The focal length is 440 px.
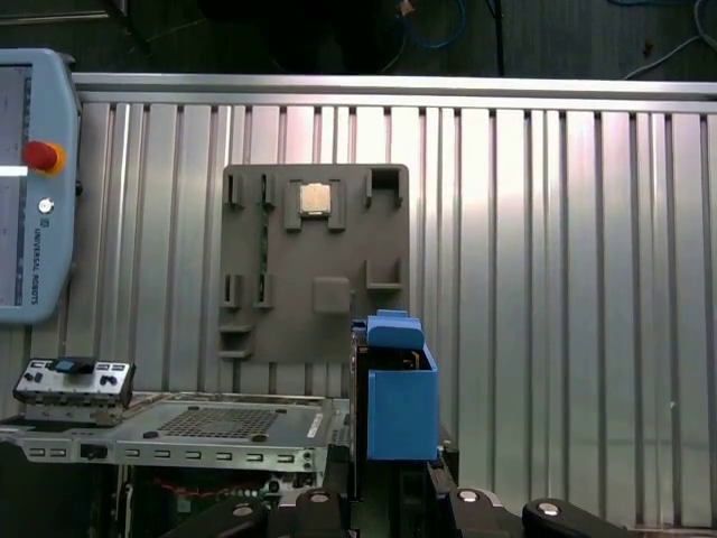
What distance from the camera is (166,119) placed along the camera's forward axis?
50.5cm

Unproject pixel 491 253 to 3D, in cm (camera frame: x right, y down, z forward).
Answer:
(14.7, -2.3, 49.1)

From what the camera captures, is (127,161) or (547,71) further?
(547,71)

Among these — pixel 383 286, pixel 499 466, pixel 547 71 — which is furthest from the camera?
pixel 547 71

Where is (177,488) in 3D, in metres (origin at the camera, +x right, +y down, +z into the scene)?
(-0.131, 0.154, 0.317)

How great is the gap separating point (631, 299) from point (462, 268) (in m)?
0.189

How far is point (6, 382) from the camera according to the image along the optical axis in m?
0.487

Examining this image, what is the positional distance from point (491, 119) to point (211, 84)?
1.062 feet

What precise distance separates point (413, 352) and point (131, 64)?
5.183 ft

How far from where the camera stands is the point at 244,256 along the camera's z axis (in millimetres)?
485

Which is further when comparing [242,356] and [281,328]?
[281,328]

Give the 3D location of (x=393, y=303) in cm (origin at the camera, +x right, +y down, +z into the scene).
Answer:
(3.8, 3.1, 48.1)

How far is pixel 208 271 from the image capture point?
19.35 inches

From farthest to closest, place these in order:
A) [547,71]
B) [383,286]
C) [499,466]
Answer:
[547,71] → [499,466] → [383,286]

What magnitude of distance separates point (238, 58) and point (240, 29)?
95 millimetres

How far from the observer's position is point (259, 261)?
0.481 m

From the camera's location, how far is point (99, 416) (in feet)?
1.173

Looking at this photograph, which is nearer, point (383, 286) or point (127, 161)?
point (383, 286)

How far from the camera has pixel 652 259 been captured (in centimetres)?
48.8

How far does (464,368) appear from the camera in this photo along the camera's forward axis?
482 millimetres

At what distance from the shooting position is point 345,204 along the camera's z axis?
48.2 centimetres

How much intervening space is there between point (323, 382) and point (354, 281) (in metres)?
0.115

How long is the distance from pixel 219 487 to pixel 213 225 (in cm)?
28.0
